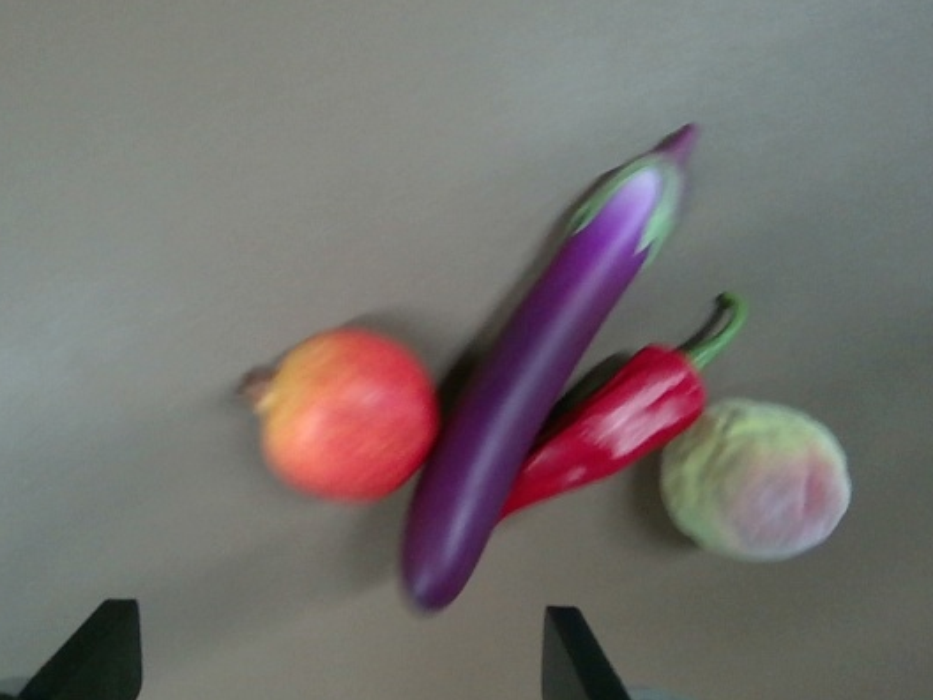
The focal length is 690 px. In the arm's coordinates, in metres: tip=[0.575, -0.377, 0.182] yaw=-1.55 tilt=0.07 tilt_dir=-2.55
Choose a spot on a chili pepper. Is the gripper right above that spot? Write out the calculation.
Chili pepper: at (652, 400)
Where the gripper would land: (350, 492)
Error right in the picture ≈ 0.138 m
Error up in the picture ≈ 0.032 m
Picture right, in the arm's axes = (cos(yaw), sin(yaw)) = (cos(-1.55), sin(-1.55)) = (0.021, -1.000)
Picture up, in the arm's axes = (-sin(yaw), cos(yaw)) = (1.000, 0.021)
Move = error right × picture right + error up × picture up = 0.138 × (0.021, -1.000) + 0.032 × (1.000, 0.021) = (0.035, -0.137) m
New position = tip + move = (0.575, -0.377) + (0.035, -0.137) = (0.610, -0.514) m
Distance to move = √(0.035² + (-0.137)²) = 0.141 m
Lined up (within 0.02 m)? 0.141 ≥ 0.02, so no
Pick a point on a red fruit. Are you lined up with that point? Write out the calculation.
Red fruit: at (347, 405)
Where the gripper would land: (350, 492)
Error right in the picture ≈ 0.000 m
Error up in the picture ≈ 0.038 m
Picture right, in the arm's axes = (cos(yaw), sin(yaw)) = (cos(-1.55), sin(-1.55)) = (0.021, -1.000)
Picture up, in the arm's axes = (-sin(yaw), cos(yaw)) = (1.000, 0.021)
Move = error right × picture right + error up × picture up = 0.000 × (0.021, -1.000) + 0.038 × (1.000, 0.021) = (0.038, 0.001) m
New position = tip + move = (0.575, -0.377) + (0.038, 0.001) = (0.613, -0.376) m
Distance to move = √(0.038² + 0.001²) = 0.038 m
Lined up (within 0.02 m)? 0.038 ≥ 0.02, so no
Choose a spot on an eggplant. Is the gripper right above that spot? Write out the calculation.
Eggplant: at (621, 223)
Where the gripper would land: (350, 492)
Error right in the picture ≈ 0.120 m
Error up in the picture ≈ 0.111 m
Picture right, in the arm's axes = (cos(yaw), sin(yaw)) = (cos(-1.55), sin(-1.55)) = (0.021, -1.000)
Picture up, in the arm's axes = (-sin(yaw), cos(yaw)) = (1.000, 0.021)
Move = error right × picture right + error up × picture up = 0.120 × (0.021, -1.000) + 0.111 × (1.000, 0.021) = (0.114, -0.118) m
New position = tip + move = (0.575, -0.377) + (0.114, -0.118) = (0.689, -0.495) m
Distance to move = √(0.114² + (-0.118)²) = 0.164 m
Lined up (within 0.02 m)? 0.164 ≥ 0.02, so no
